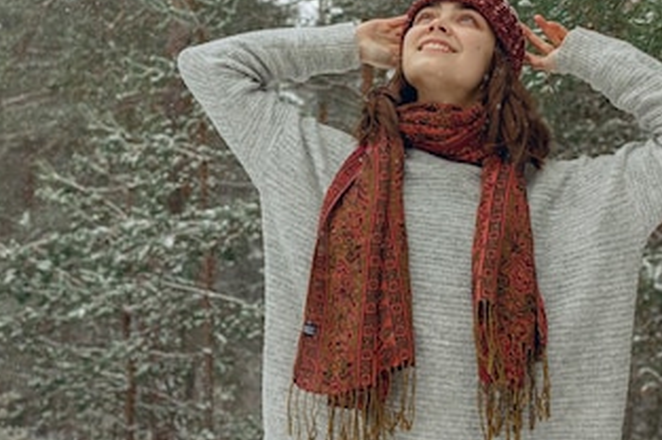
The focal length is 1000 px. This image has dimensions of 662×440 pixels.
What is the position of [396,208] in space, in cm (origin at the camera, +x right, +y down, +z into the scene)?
(13, -2, 196)

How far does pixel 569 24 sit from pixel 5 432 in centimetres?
673

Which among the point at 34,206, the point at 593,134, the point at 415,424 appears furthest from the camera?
the point at 34,206

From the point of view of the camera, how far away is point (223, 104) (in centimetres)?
216

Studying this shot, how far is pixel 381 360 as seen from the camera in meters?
1.85

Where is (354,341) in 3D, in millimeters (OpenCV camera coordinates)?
(43, 221, 1841)

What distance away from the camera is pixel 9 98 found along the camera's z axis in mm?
10420

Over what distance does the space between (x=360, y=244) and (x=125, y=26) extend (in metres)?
7.61

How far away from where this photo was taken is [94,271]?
7.73 metres

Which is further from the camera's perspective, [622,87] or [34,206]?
[34,206]

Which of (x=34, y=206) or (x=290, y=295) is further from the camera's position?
(x=34, y=206)

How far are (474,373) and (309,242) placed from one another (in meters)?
0.43

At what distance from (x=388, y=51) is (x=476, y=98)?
0.74ft

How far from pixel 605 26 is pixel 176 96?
6078mm

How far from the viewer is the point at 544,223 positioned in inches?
79.6

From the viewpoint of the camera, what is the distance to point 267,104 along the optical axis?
2184mm

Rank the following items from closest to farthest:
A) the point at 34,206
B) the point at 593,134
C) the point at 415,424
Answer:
1. the point at 415,424
2. the point at 593,134
3. the point at 34,206

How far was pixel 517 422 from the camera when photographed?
1840 millimetres

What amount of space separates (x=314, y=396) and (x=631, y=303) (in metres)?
0.64

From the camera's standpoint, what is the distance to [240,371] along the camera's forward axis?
1110 cm

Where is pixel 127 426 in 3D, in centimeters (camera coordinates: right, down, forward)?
(-168, 170, 840)

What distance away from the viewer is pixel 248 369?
40.1 ft

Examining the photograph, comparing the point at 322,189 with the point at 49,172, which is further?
the point at 49,172
